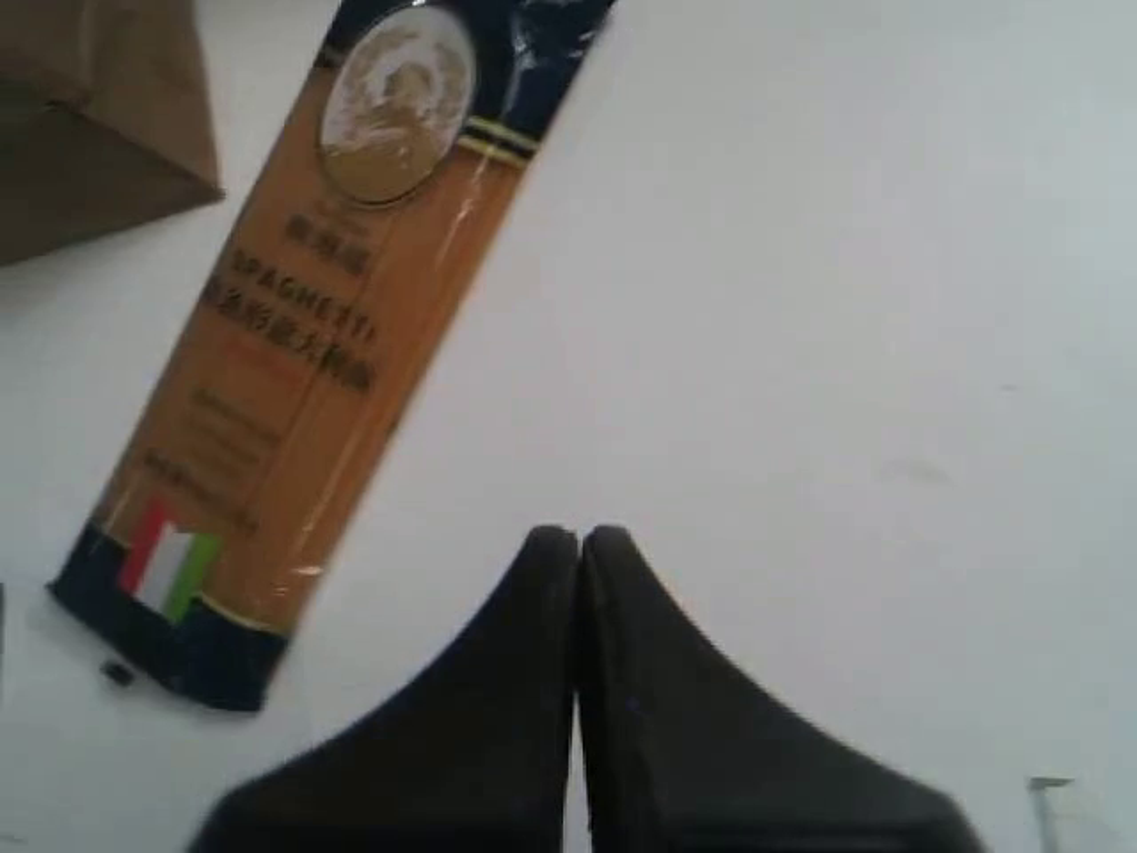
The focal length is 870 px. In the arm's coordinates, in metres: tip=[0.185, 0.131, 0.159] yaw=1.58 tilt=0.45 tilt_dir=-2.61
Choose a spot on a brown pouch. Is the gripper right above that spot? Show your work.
Brown pouch: at (103, 98)
Spot straight below the gripper: (685, 511)
Offset right in the picture ≈ -0.182 m
Offset up in the picture ≈ 0.129 m
Picture right, in the arm's axes = (cos(yaw), sin(yaw)) = (cos(1.58), sin(1.58)) = (-0.009, 1.000)
Picture up, in the arm's axes = (-sin(yaw), cos(yaw)) = (-1.000, -0.009)
Move = offset right × picture right + offset up × picture up = -0.182 × (-0.009, 1.000) + 0.129 × (-1.000, -0.009) = (-0.127, -0.183) m
Target = tip + move = (0.185, 0.131) + (-0.127, -0.183) = (0.058, -0.052) m
Distance to move = √((-0.127)² + (-0.183)²) = 0.223 m
Lined up (within 0.02 m)? 0.223 ≥ 0.02, so no
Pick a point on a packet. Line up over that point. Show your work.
Packet: at (409, 143)
Spot straight below the gripper: (685, 511)
Offset right in the picture ≈ -0.093 m
Offset up in the picture ≈ 0.122 m
Picture right, in the arm's axes = (cos(yaw), sin(yaw)) = (cos(1.58), sin(1.58)) = (-0.009, 1.000)
Picture up, in the arm's axes = (-sin(yaw), cos(yaw)) = (-1.000, -0.009)
Move = offset right × picture right + offset up × picture up = -0.093 × (-0.009, 1.000) + 0.122 × (-1.000, -0.009) = (-0.121, -0.094) m
Target = tip + move = (0.185, 0.131) + (-0.121, -0.094) = (0.064, 0.037) m
Distance to move = √((-0.121)² + (-0.094)²) = 0.153 m
Lined up before the move (within 0.02 m)? 0.153 ≥ 0.02, so no
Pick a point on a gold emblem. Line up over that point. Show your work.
Gold emblem: at (400, 98)
Spot straight below the gripper: (685, 511)
Offset right in the picture ≈ -0.097 m
Offset up in the picture ≈ 0.137 m
Picture right, in the arm's axes = (cos(yaw), sin(yaw)) = (cos(1.58), sin(1.58)) = (-0.009, 1.000)
Picture up, in the arm's axes = (-sin(yaw), cos(yaw)) = (-1.000, -0.009)
Move = offset right × picture right + offset up × picture up = -0.097 × (-0.009, 1.000) + 0.137 × (-1.000, -0.009) = (-0.136, -0.098) m
Target = tip + move = (0.185, 0.131) + (-0.136, -0.098) = (0.049, 0.033) m
Distance to move = √((-0.136)² + (-0.098)²) = 0.168 m
Lined up before the move (within 0.02 m)? 0.168 ≥ 0.02, so no
